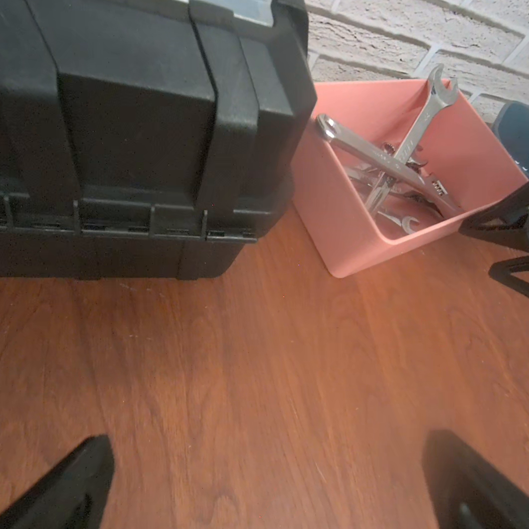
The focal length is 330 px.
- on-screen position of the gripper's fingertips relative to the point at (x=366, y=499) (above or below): Above.
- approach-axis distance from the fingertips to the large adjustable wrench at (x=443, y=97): 14 inches.
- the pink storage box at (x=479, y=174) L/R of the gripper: Right.
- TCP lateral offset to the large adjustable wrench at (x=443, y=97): Right by 8 inches.
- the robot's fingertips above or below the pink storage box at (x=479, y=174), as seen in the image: Below.
